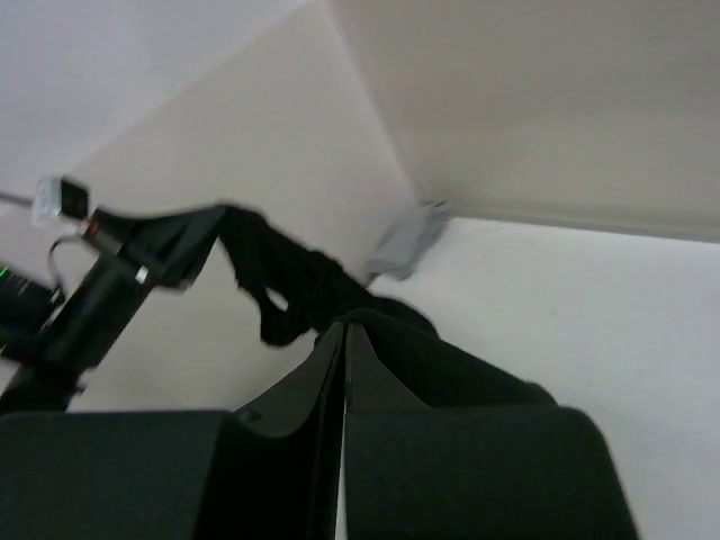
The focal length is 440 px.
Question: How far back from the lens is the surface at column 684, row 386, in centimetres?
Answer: I'd say 55.9 centimetres.

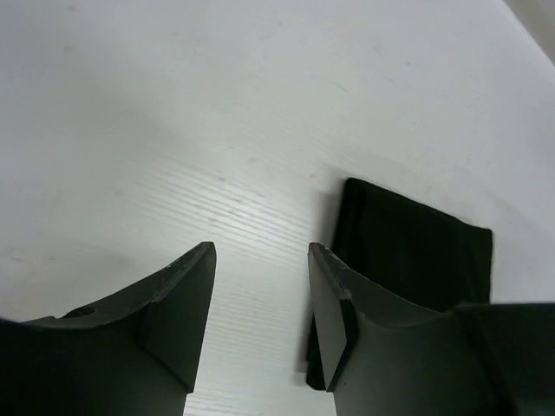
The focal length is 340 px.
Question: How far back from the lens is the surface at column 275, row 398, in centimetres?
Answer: I'd say 24.9 centimetres.

